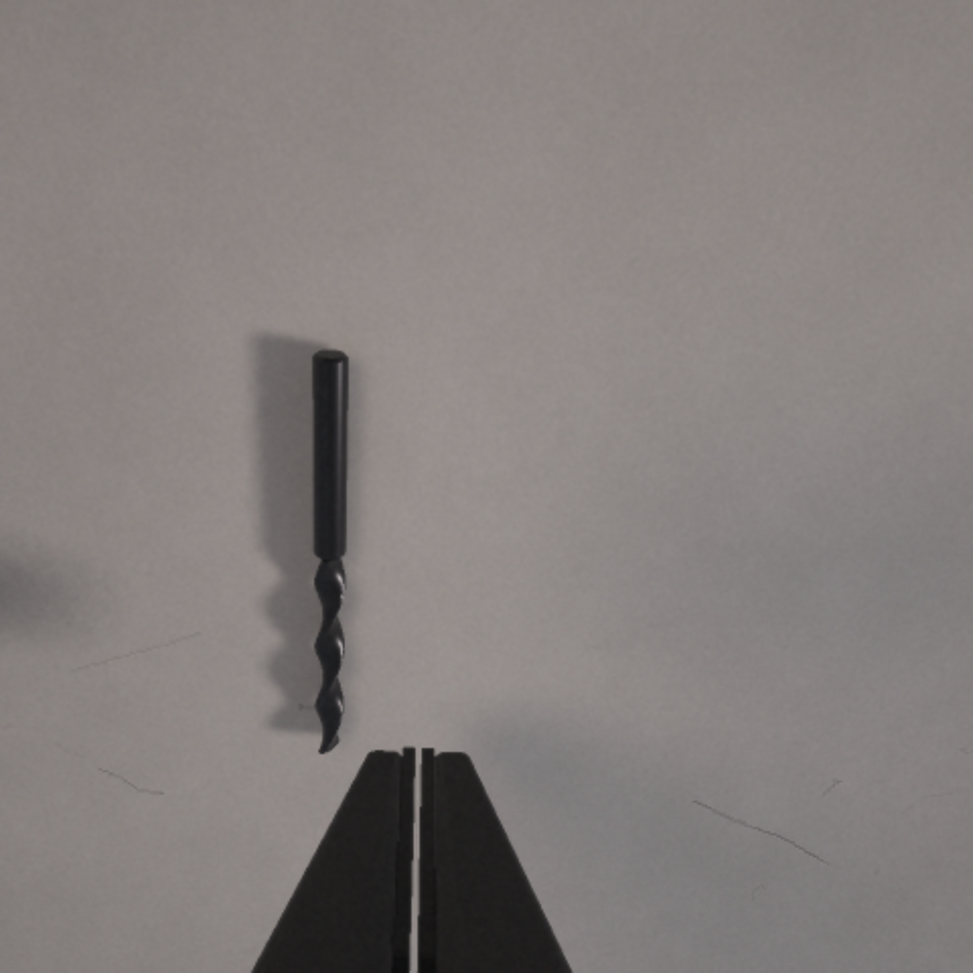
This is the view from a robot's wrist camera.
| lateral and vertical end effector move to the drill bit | 0 in to the left, then 1 in up. |
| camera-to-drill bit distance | 4 in. |
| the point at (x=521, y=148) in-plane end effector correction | 0 in to the right, then 3 in up. |
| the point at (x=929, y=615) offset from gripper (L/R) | 3 in to the right. |
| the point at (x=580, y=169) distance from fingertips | 3 in. |
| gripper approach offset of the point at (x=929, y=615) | 1 in. |
